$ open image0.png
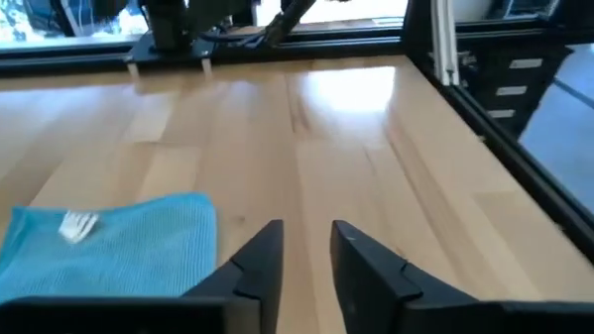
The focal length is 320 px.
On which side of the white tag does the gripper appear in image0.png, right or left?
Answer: right
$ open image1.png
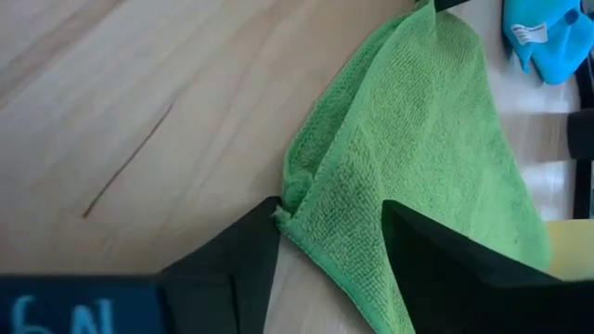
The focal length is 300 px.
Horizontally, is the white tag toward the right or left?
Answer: right
